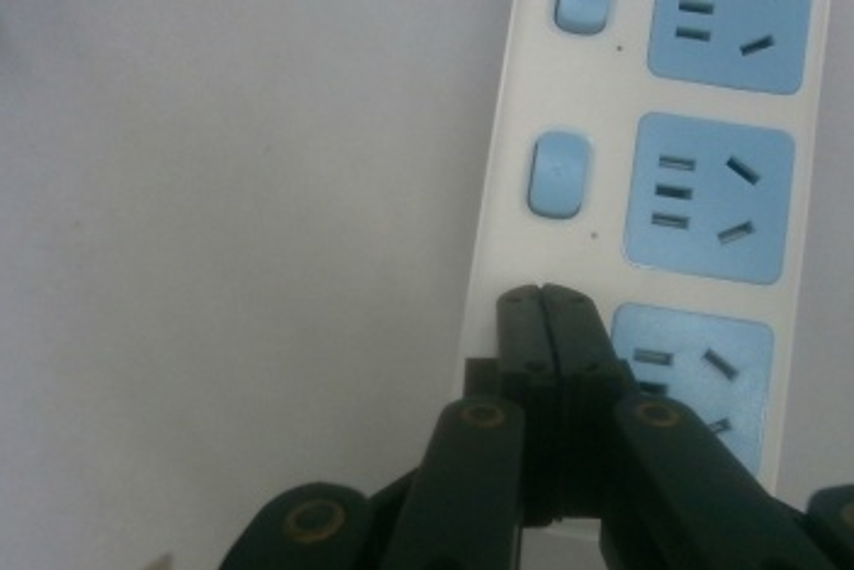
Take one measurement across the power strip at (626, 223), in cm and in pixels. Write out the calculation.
True span ≈ 6.9 cm
Edge pixels: (483, 205), (801, 245)
Span in pixels = sqrt((801 - 483)^2 + (245 - 205)^2) = 321 px
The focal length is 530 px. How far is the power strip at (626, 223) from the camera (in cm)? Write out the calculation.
Distance = focal length * true span / span in pixels = 530 * 6.9 / 321 = 11.4 cm
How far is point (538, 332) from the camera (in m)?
0.08
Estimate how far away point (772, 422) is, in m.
0.11
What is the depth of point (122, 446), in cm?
14.0
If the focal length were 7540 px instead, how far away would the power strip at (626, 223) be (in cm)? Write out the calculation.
Distance = focal length * true span / span in pixels = 7540 * 6.9 / 321 = 162.1 cm
